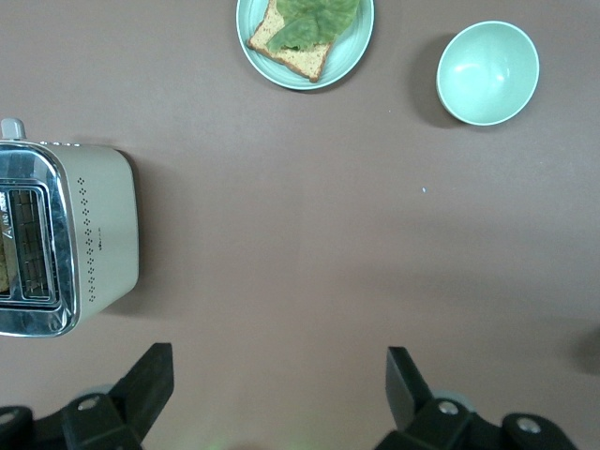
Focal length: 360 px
- Does point [585, 405] lie beyond 1 m of the camera?
- no
- Range to point [463, 307]?
- 0.605 m
- the camera and point [148, 229] more than 0.3 m apart?
- yes
- Distance of point [585, 405] relative to point [262, 214]?
- 0.645 m
- What distance separates point [28, 353] from the camera?
- 0.673 m
- Looking at this photo, what's the depth of point [262, 214]?
- 0.598 m
- Depth estimate for point [326, 310], please.
- 0.622 m
- What's the camera's distance to point [309, 92]?
- 0.559 m
